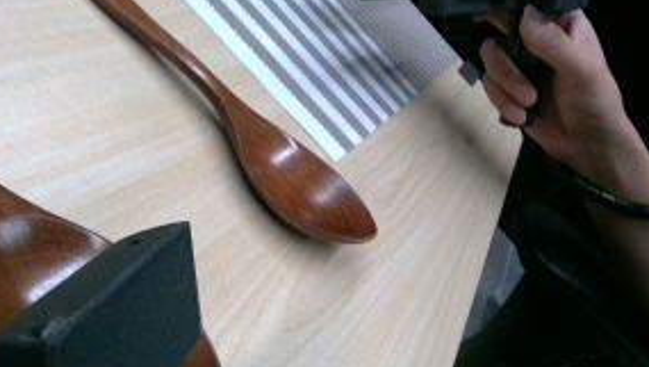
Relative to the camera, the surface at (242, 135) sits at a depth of 19 cm.
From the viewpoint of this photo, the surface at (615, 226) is 35 cm away.
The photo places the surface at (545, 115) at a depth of 33 cm.
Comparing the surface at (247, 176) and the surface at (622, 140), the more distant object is the surface at (622, 140).
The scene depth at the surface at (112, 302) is 7 cm.
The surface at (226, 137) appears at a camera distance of 20 cm.
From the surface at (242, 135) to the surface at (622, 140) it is 27 cm.
